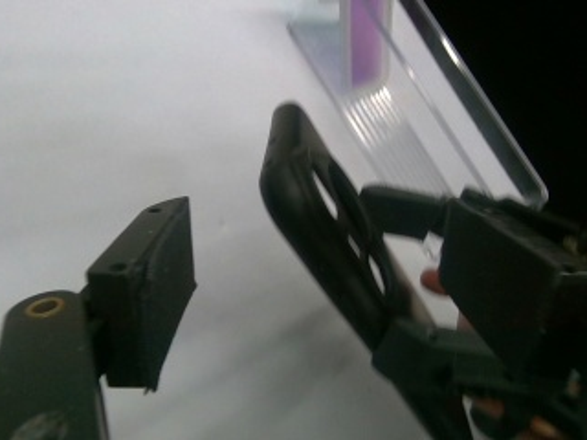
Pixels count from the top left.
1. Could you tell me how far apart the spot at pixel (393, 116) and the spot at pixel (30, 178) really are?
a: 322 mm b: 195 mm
a: 322 mm
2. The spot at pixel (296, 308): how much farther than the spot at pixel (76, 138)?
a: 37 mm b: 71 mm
a: 37 mm
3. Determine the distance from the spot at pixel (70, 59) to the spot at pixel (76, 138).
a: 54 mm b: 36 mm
a: 54 mm
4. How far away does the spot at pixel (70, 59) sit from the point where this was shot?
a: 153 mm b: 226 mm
b: 226 mm
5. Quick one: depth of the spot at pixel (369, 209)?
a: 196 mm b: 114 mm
a: 196 mm
